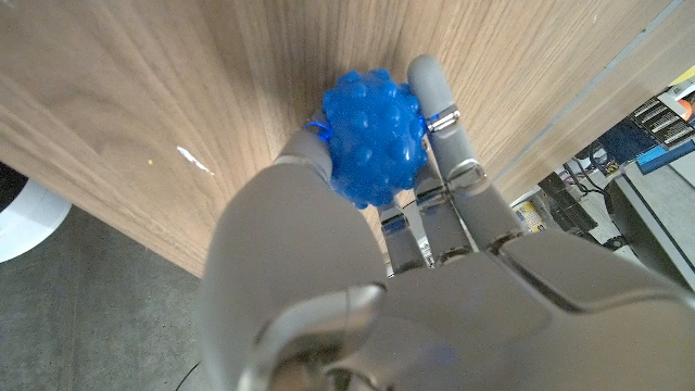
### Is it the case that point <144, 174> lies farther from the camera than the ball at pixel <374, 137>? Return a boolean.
true

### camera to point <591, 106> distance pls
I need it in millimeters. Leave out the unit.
327

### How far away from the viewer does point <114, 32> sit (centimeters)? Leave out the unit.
8.4

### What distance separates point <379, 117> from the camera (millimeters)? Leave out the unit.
103

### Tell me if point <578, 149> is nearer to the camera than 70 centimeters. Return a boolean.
true

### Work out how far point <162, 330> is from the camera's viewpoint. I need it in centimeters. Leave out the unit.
84.6

